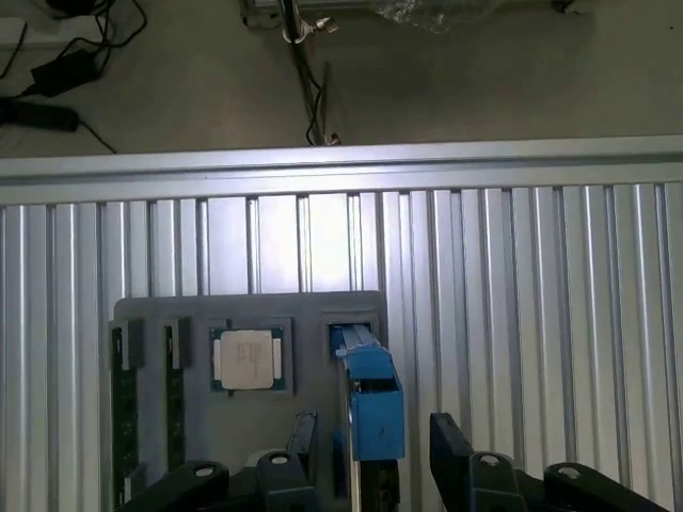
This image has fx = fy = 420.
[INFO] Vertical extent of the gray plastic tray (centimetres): 3.2
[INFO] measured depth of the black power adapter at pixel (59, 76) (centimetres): 116.2
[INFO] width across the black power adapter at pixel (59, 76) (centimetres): 8.7
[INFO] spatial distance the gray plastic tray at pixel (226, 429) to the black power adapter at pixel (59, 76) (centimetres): 127.8
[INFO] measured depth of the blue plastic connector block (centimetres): 16.5
